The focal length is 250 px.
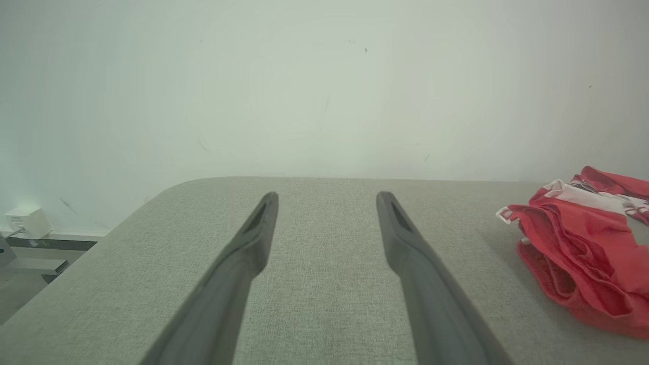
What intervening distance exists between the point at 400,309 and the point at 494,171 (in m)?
0.621

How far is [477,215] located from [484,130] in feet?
1.227

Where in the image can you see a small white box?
[28, 222]

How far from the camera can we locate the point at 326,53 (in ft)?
1.822

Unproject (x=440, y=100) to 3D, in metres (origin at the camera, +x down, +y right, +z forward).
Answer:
(-0.230, 0.284, 0.595)

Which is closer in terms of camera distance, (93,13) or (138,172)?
(93,13)

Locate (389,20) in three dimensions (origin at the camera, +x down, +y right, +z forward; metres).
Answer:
(-0.381, 0.141, 0.526)

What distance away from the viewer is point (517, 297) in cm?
23.9

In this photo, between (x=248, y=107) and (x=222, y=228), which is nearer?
(x=222, y=228)

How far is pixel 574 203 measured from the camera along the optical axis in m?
0.238

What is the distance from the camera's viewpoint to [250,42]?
545mm

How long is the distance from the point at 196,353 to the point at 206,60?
661 mm

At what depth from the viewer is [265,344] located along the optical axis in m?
0.203

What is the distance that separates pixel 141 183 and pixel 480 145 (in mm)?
939

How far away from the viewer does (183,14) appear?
1.699ft

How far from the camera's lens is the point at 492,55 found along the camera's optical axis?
1.809ft

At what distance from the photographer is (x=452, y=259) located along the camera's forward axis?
11.11 inches

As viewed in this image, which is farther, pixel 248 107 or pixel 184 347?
pixel 248 107
